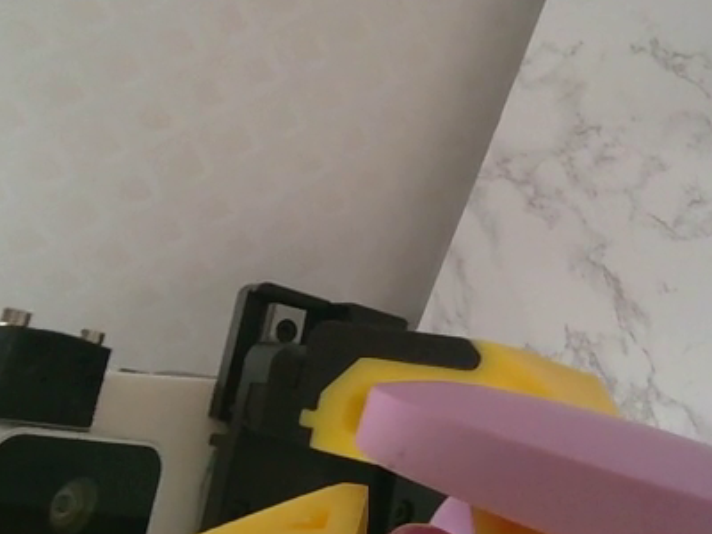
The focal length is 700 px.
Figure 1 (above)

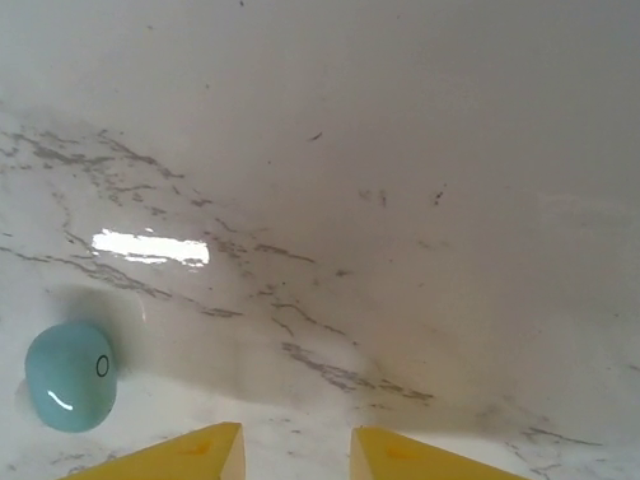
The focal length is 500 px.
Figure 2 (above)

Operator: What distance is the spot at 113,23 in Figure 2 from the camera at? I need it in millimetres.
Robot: 71 mm
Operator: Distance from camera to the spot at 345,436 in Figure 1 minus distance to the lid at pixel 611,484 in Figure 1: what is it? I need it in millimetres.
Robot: 73 mm
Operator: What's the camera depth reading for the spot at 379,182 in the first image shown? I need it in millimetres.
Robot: 727 mm
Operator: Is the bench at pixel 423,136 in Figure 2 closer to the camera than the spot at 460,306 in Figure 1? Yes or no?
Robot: yes
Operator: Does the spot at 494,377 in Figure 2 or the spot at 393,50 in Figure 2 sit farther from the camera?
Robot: the spot at 494,377 in Figure 2
